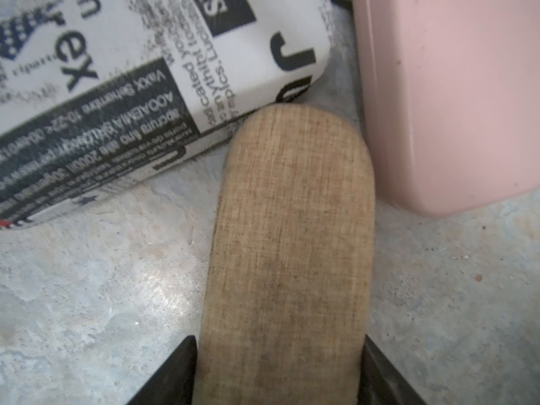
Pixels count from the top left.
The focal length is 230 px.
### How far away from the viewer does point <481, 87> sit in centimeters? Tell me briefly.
From where the picture was taken, point <481, 87> is about 8.0 centimeters away.

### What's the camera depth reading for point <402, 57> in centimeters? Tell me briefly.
Point <402, 57> has a depth from the camera of 7.7 centimeters.

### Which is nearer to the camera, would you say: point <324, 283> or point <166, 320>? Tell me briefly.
Of point <324, 283> and point <166, 320>, the camera is closer to point <324, 283>.

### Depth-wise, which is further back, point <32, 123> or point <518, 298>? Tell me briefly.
Of point <32, 123> and point <518, 298>, the one farther from the camera is point <518, 298>.

